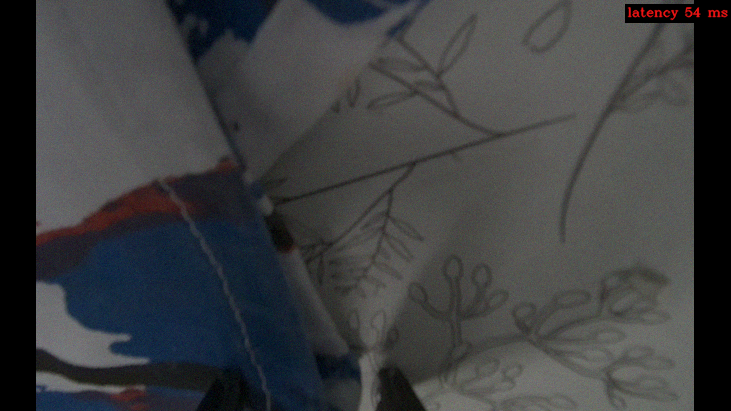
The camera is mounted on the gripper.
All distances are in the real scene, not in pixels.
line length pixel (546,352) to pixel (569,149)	0.044 m
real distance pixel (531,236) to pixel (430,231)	0.017 m
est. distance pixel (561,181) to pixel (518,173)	0.007 m
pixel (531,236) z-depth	0.078 m
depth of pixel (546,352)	0.093 m
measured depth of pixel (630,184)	0.071 m
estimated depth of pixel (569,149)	0.068 m
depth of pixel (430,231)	0.079 m
